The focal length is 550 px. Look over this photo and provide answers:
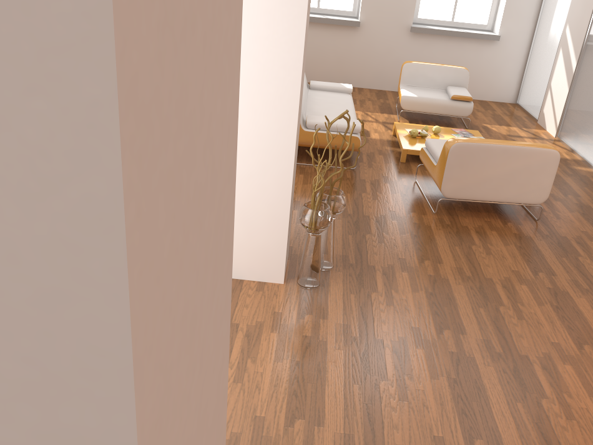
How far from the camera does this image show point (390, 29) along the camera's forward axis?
27.5 ft

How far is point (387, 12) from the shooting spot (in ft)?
27.1

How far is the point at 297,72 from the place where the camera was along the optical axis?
9.51 feet

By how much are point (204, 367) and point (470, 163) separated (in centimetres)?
395

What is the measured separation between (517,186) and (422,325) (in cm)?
188

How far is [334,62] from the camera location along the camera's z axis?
8.65m

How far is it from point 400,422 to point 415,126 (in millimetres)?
4521

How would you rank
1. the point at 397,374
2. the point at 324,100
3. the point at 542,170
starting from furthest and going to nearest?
1. the point at 324,100
2. the point at 542,170
3. the point at 397,374

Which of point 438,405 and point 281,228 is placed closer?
point 438,405

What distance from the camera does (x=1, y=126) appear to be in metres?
0.37

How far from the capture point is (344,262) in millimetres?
3785

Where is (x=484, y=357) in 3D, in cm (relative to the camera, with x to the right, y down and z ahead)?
(102, 73, 299)

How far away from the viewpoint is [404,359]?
2925 millimetres

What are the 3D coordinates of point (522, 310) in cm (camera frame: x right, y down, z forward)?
(140, 55, 343)

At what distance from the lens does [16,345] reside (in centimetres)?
45

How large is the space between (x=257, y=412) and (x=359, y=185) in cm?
291

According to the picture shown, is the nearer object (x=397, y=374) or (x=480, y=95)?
(x=397, y=374)

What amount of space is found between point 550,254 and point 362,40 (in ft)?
17.6

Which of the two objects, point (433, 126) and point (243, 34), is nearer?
point (243, 34)

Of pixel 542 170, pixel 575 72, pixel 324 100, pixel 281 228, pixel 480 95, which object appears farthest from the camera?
pixel 480 95

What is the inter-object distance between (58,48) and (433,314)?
319 cm

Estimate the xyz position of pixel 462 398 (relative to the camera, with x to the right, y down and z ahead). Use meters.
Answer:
(0.81, 0.86, 2.70)

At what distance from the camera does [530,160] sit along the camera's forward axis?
173 inches
